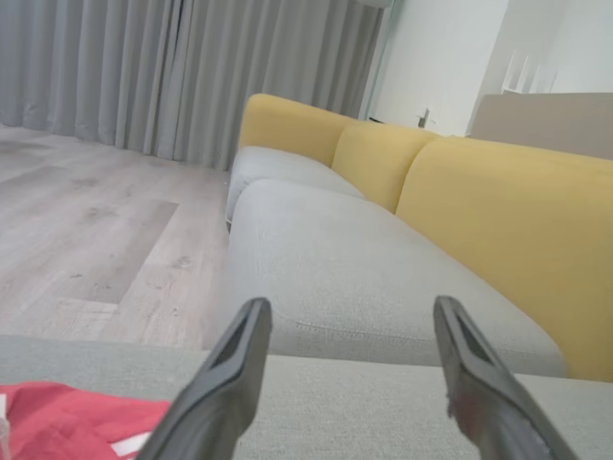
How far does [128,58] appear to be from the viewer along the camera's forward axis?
324.1 centimetres

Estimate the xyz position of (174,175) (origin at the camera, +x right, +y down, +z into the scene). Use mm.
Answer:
(-852, -349, 2873)

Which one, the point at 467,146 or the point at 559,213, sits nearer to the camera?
the point at 559,213

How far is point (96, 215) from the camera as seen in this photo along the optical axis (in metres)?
1.78

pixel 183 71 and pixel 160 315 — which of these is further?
pixel 183 71

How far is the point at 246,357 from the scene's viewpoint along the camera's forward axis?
0.284 ft

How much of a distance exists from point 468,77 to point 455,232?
3.404 feet

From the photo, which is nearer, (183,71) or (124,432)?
(124,432)

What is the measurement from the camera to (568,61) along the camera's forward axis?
1664 millimetres

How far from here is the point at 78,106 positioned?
325.7 cm

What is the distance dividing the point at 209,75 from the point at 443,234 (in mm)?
2670

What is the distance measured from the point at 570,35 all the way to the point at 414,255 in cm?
144.7

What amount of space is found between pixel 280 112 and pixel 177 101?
3.549 feet

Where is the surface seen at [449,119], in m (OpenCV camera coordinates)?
(0.688, -0.530, 2.013)

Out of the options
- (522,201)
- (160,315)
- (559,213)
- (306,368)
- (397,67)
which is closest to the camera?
(306,368)

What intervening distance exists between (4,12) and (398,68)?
2650 mm

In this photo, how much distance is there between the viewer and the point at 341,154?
2.54 meters

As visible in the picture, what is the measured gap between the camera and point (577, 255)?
0.74 meters

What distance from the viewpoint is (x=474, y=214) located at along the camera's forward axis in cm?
111.4

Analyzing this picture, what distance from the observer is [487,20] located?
1.84 meters

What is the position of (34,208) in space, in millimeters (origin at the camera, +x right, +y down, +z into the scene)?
(-1030, -77, 1685)

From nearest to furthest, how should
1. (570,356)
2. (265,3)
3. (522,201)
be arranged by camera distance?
(570,356) < (522,201) < (265,3)

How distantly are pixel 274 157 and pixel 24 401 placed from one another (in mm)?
2045
